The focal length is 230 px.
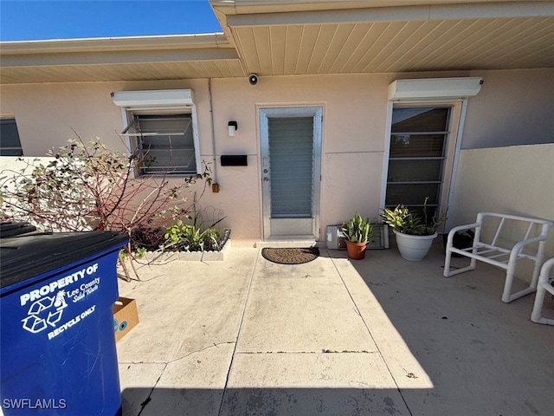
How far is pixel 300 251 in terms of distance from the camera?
3492mm

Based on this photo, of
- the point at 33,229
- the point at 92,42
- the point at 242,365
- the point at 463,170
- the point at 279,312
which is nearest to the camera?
the point at 33,229

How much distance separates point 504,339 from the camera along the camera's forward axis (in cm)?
175

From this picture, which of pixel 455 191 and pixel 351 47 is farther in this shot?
pixel 455 191

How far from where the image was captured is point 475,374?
1485 millimetres

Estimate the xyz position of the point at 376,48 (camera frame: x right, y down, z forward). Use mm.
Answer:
(1100, -1747, 2516)

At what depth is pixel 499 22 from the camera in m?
2.07

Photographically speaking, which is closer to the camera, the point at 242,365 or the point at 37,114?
the point at 242,365

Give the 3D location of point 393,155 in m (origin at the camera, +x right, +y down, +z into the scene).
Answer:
(1.83, -0.82, 3.60)

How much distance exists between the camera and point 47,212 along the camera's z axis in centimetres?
261

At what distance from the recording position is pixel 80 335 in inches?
39.2

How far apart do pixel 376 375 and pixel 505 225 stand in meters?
2.64

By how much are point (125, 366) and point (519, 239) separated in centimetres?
402

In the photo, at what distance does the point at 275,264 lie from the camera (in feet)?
10.1

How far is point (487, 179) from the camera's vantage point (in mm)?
3025

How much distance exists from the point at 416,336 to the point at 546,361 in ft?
2.54

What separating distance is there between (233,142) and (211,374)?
9.45 feet

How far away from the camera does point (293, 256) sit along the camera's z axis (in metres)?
3.31

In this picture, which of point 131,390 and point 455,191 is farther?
point 455,191

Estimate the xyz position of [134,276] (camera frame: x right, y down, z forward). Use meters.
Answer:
(-1.76, 0.84, 2.83)

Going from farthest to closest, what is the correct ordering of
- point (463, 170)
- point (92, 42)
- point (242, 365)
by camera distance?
point (463, 170), point (92, 42), point (242, 365)

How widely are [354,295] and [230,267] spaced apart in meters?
1.57

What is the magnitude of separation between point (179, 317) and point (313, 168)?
2.62 m
